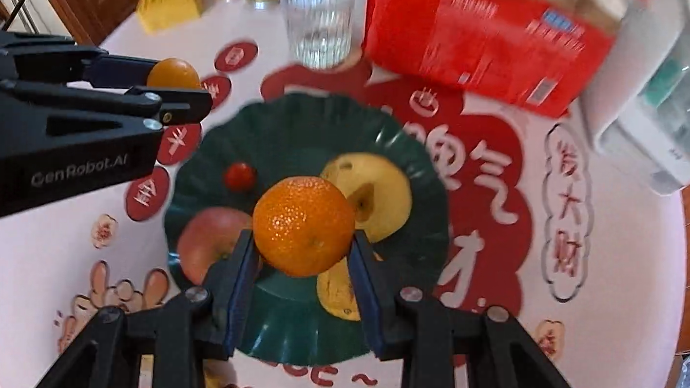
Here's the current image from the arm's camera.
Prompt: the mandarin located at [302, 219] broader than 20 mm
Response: yes

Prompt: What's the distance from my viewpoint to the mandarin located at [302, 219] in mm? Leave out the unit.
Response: 101

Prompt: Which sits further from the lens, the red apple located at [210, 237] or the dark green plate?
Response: dark green plate

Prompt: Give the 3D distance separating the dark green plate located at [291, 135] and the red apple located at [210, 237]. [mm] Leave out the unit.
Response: 130

